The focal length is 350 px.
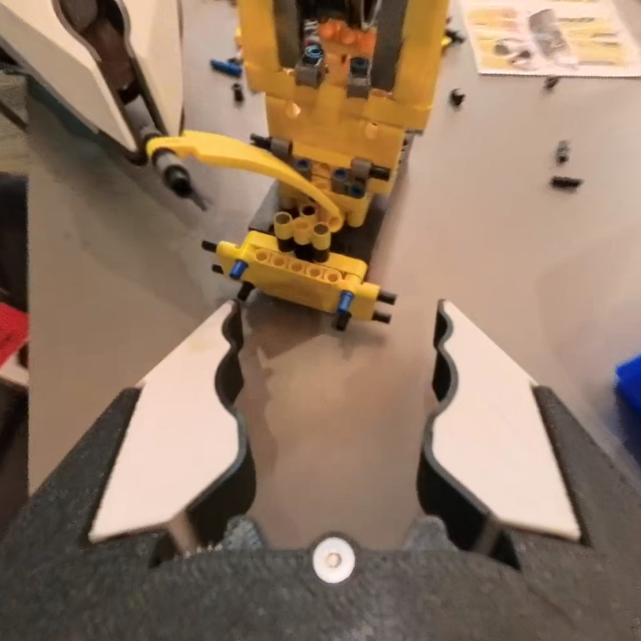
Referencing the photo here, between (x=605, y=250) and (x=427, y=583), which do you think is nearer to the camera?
(x=427, y=583)

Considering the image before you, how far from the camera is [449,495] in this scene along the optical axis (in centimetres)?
6.6

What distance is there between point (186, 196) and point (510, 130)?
23.0 centimetres

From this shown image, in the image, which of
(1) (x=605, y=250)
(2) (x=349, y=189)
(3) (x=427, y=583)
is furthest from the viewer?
(1) (x=605, y=250)

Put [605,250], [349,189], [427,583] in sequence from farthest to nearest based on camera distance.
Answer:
[605,250] → [349,189] → [427,583]

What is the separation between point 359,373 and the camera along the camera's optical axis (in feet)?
0.540

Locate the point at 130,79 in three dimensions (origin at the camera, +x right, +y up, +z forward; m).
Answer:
(-0.102, 0.131, 0.208)

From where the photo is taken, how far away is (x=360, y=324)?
176mm

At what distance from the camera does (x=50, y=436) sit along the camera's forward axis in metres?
0.158

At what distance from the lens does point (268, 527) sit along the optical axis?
0.138 metres

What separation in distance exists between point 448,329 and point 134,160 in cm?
11.6

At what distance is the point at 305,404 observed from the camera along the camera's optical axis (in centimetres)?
15.9

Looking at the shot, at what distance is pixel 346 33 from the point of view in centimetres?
12.2

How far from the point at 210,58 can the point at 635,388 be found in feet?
1.065

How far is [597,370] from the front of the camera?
160 millimetres

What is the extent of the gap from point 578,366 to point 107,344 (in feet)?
0.741

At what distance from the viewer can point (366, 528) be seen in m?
0.136

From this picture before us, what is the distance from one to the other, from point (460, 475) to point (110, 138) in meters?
0.140

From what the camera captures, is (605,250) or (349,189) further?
(605,250)

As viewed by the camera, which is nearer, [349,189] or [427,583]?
[427,583]

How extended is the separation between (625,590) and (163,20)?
0.184 metres

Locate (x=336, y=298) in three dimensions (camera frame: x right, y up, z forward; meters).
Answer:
(0.008, 0.009, 0.155)

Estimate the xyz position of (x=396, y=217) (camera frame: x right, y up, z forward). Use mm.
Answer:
(45, 59, 204)
